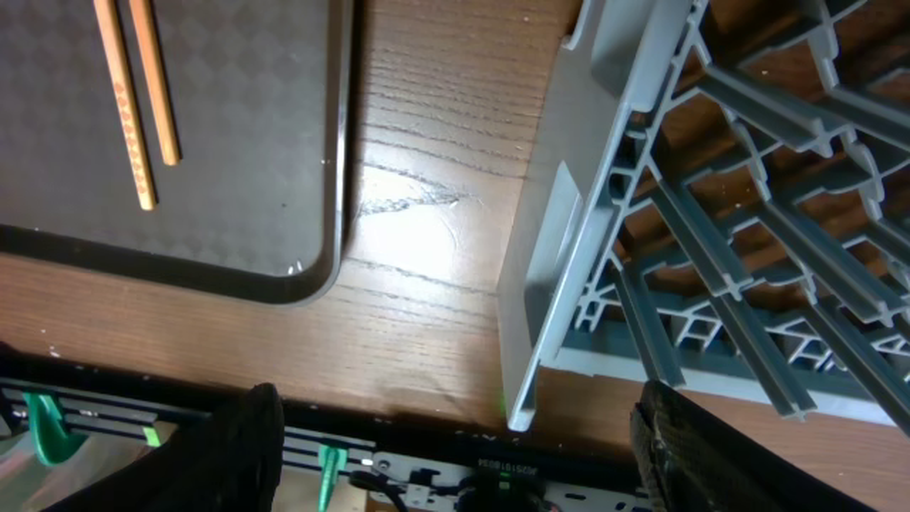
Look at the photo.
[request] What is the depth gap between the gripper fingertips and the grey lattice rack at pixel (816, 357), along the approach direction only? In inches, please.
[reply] That'd be 5.7 inches.
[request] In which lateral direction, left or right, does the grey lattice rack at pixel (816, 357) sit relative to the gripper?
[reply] Right, that's it.
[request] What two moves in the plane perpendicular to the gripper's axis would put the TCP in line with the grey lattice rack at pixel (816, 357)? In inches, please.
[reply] It's 8.3 inches to the right and 3.6 inches down.
